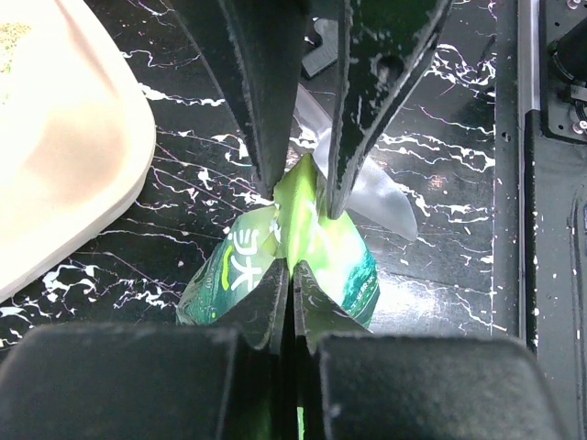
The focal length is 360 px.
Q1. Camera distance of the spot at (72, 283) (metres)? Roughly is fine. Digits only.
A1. 0.29

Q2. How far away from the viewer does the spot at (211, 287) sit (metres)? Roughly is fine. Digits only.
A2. 0.19

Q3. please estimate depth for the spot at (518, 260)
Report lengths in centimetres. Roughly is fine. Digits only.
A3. 36

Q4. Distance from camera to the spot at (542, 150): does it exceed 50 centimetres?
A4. No.

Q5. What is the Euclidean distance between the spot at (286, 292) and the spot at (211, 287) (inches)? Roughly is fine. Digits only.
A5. 4

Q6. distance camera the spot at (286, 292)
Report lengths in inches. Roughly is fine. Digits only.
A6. 4

